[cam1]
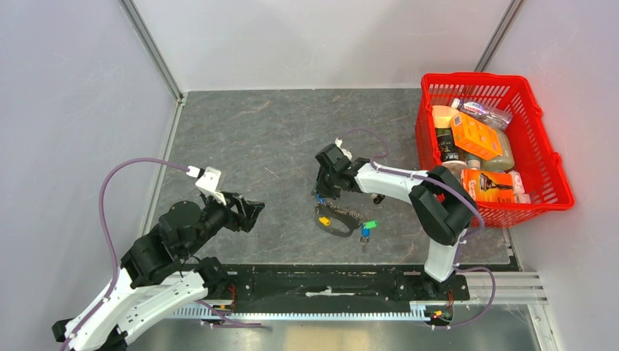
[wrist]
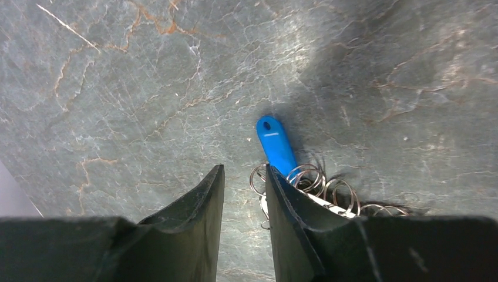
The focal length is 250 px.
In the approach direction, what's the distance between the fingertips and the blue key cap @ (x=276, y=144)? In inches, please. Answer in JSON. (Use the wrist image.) {"value_in": 0.6}
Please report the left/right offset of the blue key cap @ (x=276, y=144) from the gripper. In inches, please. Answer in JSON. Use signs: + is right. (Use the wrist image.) {"right_in": 0.8}
